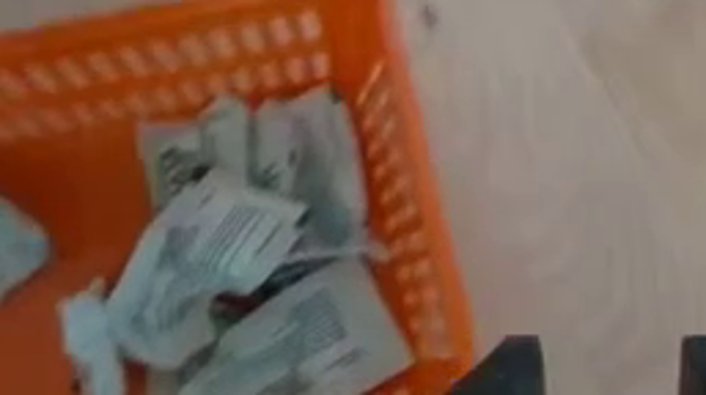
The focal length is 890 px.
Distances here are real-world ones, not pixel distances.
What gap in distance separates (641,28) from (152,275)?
0.158 meters

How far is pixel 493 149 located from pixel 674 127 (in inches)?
2.23

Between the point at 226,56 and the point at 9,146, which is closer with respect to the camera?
the point at 226,56

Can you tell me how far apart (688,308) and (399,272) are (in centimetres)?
9.0

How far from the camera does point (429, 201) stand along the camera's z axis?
0.665 feet

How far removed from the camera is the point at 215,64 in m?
0.232

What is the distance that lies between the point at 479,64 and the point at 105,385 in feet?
0.440

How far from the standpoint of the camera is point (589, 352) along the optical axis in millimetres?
257

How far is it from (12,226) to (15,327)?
0.099 feet

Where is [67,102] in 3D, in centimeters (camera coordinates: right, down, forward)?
(-6.9, -2.3, 23.7)

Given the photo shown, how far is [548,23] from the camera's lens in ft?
0.872

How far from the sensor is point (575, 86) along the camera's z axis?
0.866ft

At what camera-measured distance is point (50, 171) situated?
0.262m

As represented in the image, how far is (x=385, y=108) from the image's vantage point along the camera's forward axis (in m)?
0.219

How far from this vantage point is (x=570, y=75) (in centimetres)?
26.4

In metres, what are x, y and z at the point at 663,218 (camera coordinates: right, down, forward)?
(0.094, 0.006, 0.259)

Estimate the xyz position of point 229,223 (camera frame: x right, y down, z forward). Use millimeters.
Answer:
(-29, 7, 232)

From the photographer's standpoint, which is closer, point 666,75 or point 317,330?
point 317,330

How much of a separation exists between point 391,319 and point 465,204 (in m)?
0.042

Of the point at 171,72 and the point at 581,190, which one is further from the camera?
the point at 581,190

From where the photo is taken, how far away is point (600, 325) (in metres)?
0.258
